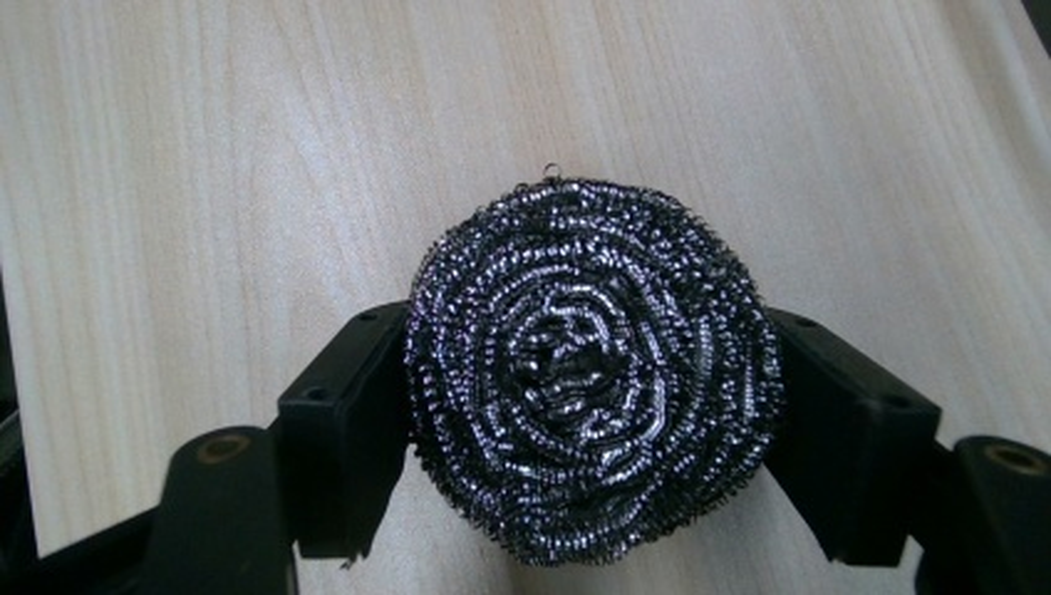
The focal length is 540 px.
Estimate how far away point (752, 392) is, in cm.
6.7
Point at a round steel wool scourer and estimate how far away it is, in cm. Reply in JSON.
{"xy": [593, 358], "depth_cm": 6.6}
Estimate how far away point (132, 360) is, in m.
0.120
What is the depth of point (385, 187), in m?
0.120
